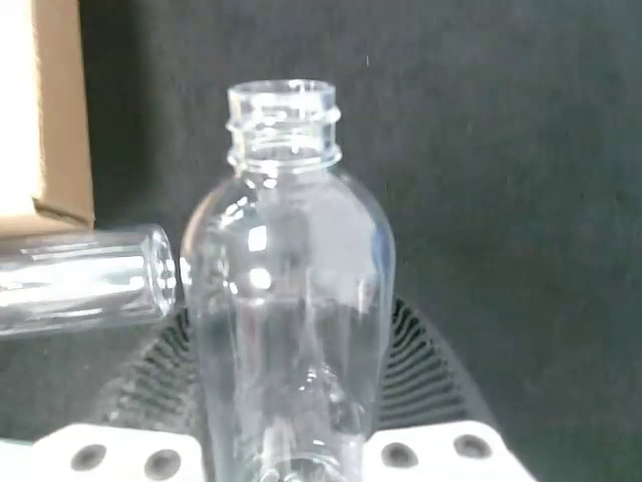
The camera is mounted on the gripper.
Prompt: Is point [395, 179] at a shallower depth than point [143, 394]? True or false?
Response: False

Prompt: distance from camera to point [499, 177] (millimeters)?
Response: 227 mm

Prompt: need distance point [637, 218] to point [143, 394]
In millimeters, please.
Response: 239 mm

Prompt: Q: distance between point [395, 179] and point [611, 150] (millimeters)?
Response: 111 mm

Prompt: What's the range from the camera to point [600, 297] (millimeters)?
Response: 224 mm

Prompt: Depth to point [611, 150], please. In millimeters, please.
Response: 231 mm

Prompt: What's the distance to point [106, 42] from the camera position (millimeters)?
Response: 223 mm

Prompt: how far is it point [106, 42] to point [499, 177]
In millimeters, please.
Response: 203 mm

